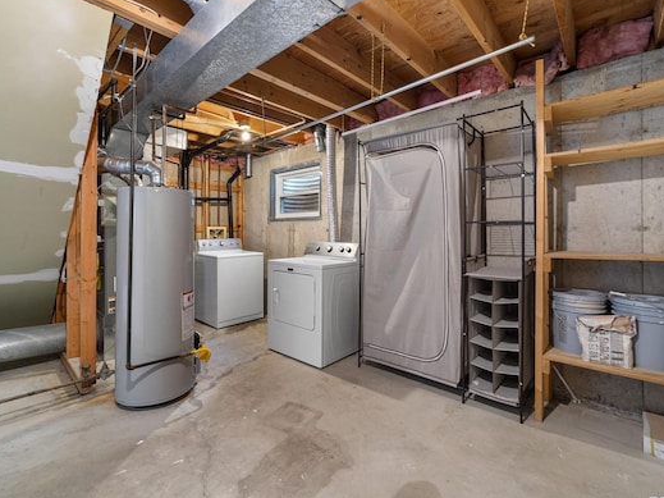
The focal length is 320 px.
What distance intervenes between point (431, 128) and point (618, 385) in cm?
210

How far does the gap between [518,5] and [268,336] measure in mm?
3258

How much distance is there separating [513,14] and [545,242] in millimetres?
1461

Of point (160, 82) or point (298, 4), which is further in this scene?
point (160, 82)

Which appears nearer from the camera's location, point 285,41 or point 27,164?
point 285,41

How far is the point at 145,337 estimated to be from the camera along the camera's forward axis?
83.5 inches

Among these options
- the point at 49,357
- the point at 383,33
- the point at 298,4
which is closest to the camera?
the point at 298,4

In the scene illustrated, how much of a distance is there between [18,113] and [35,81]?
229 millimetres

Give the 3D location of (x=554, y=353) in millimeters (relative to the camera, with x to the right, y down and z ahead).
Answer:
(1370, 643, 2060)

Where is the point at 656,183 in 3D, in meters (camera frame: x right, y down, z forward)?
(2.01, -0.41, 2.06)

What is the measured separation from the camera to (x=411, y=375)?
2.67m

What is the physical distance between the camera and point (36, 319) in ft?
9.98

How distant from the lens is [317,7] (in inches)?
53.1

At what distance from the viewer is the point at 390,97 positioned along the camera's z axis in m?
2.90

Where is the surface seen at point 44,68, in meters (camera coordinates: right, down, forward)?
(-1.61, -1.01, 1.73)

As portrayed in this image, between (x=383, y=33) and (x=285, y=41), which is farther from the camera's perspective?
(x=383, y=33)

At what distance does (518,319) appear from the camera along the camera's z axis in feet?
6.79

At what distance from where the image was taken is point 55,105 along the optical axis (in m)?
1.89

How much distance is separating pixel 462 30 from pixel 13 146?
3.02 meters

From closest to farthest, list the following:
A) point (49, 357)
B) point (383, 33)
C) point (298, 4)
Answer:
point (298, 4), point (383, 33), point (49, 357)

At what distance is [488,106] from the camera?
2674mm

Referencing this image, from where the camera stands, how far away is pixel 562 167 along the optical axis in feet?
7.75

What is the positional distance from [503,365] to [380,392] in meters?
0.86
